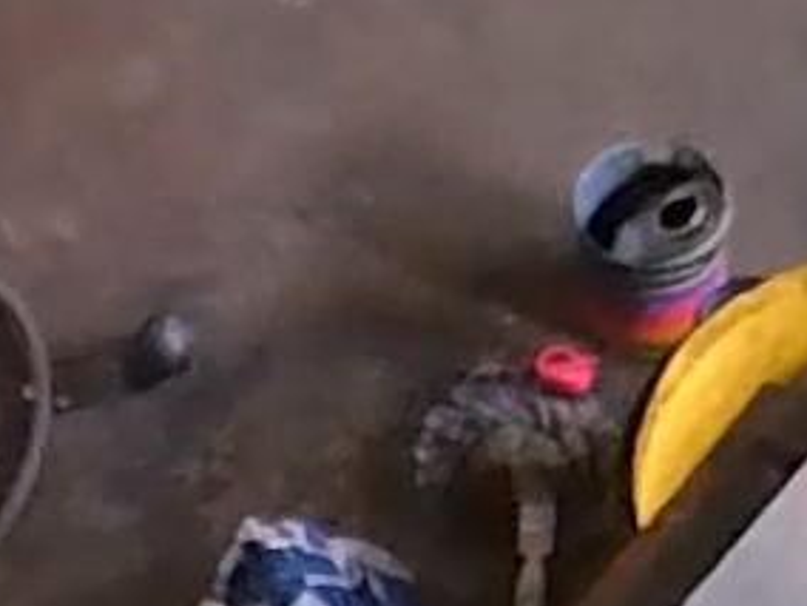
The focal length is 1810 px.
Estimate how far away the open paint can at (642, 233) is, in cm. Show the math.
Edges: (648, 146), (648, 348)
Real size ≈ 14.1 cm
Apparent size = 348 − 146 = 202 px
Depth = focal length × real size ÷ apparent size = 1810 × 14.1 ÷ 202 = 126.3 cm
